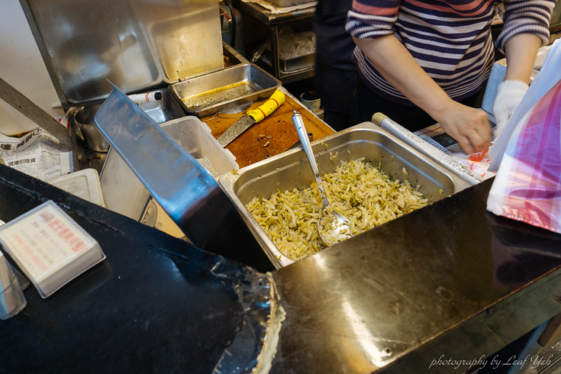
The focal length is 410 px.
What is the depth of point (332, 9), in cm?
119.5
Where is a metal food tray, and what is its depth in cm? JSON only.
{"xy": [348, 150], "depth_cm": 90.0}
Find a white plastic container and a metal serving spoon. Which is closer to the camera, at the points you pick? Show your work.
White plastic container: at (200, 142), depth ~ 107.9 cm
Metal serving spoon: at (337, 219), depth ~ 78.9 cm
Comparison: 78.9 < 107.9
Closer to the camera: metal serving spoon
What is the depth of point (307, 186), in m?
0.89
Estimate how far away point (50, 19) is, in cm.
115.8
